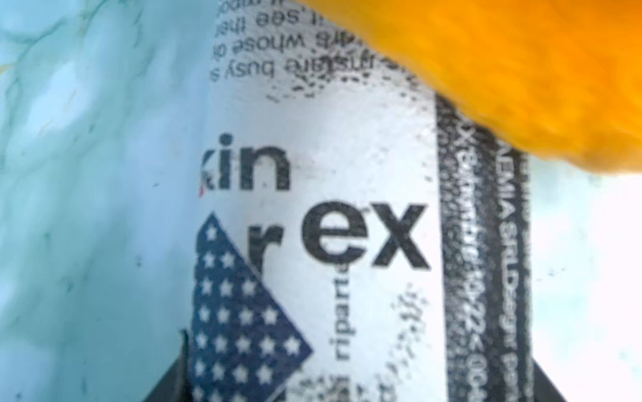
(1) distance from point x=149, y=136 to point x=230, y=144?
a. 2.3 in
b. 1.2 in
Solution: a
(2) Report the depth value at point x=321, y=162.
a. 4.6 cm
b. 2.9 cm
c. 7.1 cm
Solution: c
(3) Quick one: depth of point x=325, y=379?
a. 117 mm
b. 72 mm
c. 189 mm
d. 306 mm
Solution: b
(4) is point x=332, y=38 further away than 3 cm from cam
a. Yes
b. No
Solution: a
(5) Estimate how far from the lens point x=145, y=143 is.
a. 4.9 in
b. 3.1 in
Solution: a
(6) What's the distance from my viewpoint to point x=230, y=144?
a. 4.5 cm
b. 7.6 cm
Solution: b
